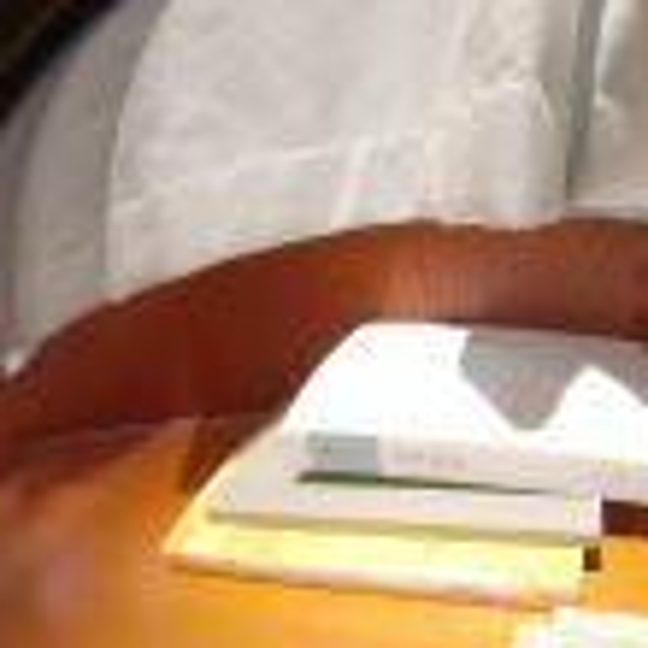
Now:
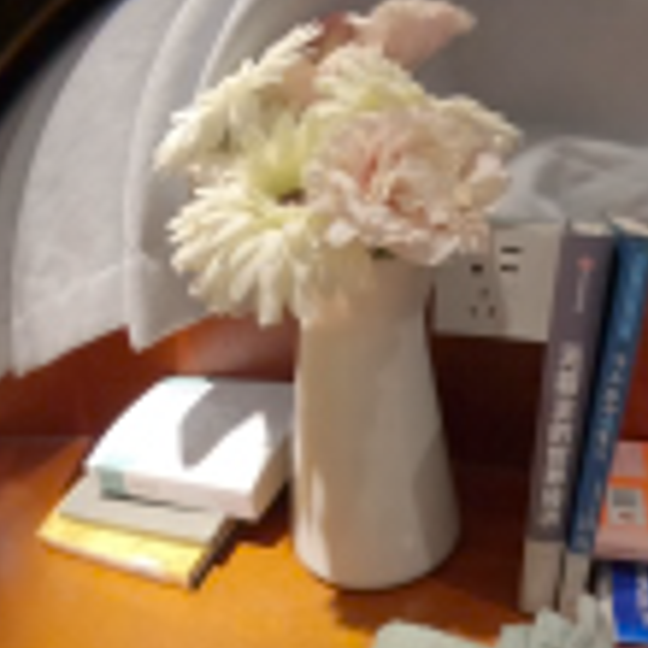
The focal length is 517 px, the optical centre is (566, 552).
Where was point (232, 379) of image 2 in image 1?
[491, 326]
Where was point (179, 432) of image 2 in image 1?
[474, 385]
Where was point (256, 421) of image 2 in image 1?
[594, 375]
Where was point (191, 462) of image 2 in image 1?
[526, 423]
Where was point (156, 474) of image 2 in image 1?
[457, 439]
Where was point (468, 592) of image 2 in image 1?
out of view
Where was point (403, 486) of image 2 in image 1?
out of view
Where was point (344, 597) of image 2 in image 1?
out of view
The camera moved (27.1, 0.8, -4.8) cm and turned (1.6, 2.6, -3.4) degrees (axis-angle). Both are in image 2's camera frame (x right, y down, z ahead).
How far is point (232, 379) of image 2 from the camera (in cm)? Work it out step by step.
Same point in image 1: (491, 326)
Lens distortion: too large to triangulate
Estimated depth ≈ 40.9 cm
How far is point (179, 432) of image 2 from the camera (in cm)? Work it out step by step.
Same point in image 1: (474, 385)
Lens distortion: too large to triangulate
Estimated depth ≈ 34.6 cm
